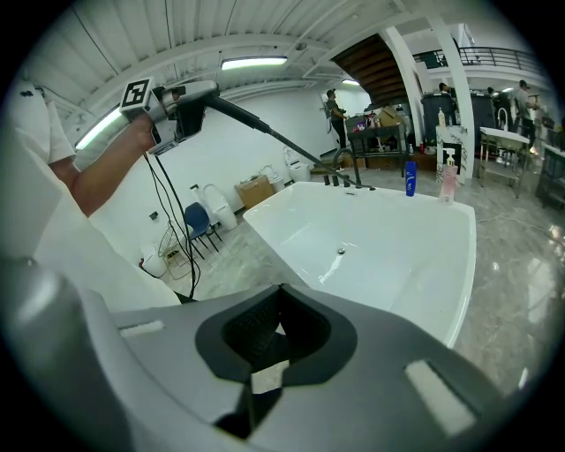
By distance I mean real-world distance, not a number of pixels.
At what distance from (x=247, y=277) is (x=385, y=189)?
146.1cm

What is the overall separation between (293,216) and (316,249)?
1.496 ft

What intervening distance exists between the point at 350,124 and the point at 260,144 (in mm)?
2192

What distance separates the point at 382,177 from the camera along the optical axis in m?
2.04

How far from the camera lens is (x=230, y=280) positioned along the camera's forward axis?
4.598 feet

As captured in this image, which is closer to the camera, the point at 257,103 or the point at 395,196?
the point at 395,196

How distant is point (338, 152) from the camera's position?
0.70m

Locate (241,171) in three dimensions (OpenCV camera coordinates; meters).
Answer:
(-1.020, -1.189, 3.035)

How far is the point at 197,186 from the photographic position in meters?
2.63

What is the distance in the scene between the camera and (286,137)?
3296 millimetres

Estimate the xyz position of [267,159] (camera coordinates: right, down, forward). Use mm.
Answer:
(-428, -1582, 3235)

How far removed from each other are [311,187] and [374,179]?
1.67m

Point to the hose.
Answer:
[290,146]

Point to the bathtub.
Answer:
(458,264)

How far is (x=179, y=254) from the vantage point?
2.44 meters

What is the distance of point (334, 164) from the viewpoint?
0.73 meters

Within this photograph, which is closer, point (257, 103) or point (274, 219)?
point (274, 219)

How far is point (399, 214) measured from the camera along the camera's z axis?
2.074 feet

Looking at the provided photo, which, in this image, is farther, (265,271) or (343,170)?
(343,170)
